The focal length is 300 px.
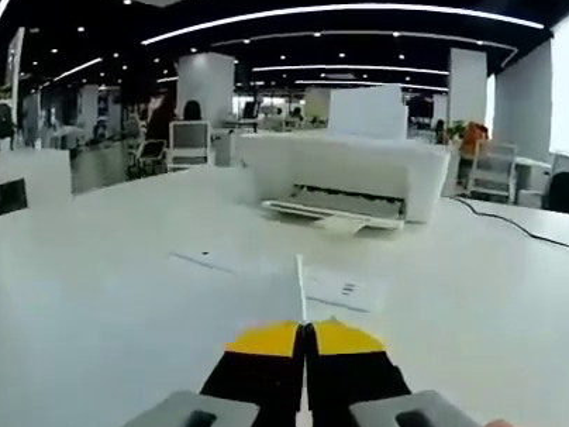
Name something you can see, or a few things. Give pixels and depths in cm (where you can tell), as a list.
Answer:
- white table (64, 326)
- paper (300, 286)
- white printer (345, 178): 59.0 cm

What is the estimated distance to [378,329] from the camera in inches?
10.20

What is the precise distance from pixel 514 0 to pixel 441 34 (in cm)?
185.9

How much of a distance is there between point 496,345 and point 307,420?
7.56 inches

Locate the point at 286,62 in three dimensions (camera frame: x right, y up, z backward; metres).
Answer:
(0.010, 2.929, -5.252)

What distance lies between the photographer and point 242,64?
217.81 inches

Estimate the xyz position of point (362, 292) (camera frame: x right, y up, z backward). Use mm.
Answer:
(88, -91, -322)

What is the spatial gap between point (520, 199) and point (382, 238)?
191.7cm

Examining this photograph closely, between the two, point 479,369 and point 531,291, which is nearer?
point 479,369

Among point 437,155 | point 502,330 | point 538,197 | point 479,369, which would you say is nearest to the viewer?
point 479,369

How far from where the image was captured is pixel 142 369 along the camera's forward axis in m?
0.194

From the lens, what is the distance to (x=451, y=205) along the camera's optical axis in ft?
2.213

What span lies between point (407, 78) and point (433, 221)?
5451 mm

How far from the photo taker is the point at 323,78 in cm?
512.3

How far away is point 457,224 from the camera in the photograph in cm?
54.0

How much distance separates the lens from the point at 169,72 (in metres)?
5.438

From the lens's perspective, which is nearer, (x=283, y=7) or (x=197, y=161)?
(x=197, y=161)

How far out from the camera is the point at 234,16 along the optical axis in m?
3.862
